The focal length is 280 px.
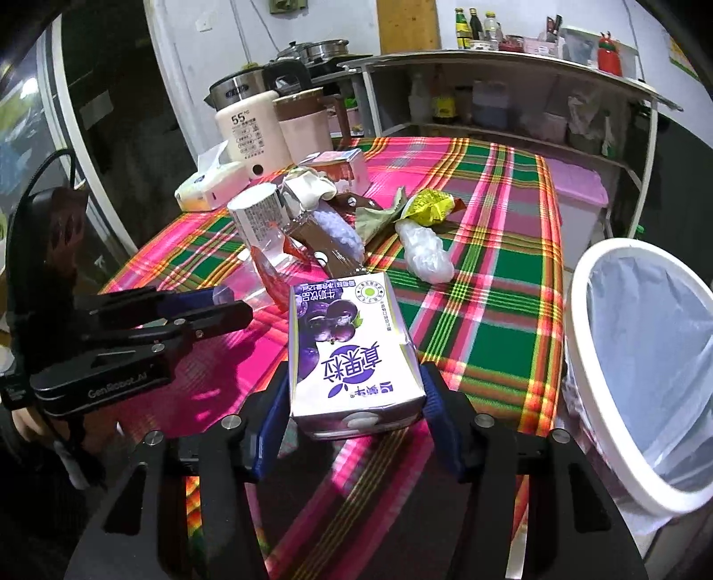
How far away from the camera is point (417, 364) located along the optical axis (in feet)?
0.337

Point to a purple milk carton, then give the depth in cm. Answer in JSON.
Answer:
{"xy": [351, 356], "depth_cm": 10.7}

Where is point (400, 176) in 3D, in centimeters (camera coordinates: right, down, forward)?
(5.9, -15.7, 32.0)

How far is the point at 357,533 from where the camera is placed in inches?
3.43

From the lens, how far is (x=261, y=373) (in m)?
0.159

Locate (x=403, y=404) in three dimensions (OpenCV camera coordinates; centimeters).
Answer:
(1.8, 3.8, 9.3)

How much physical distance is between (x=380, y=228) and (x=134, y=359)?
19.0 cm

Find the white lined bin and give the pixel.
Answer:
(641, 356)

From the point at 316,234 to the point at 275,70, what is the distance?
418mm

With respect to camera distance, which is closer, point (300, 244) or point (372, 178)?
point (300, 244)

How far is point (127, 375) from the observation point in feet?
0.269

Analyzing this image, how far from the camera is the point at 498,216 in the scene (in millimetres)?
222

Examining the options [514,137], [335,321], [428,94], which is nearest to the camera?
[335,321]

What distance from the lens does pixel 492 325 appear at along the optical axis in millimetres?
148

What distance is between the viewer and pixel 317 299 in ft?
0.420

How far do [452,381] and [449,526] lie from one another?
7.4 cm

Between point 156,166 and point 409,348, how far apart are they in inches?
133.62

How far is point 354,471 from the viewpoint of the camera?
109 millimetres

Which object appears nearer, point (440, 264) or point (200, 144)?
point (440, 264)
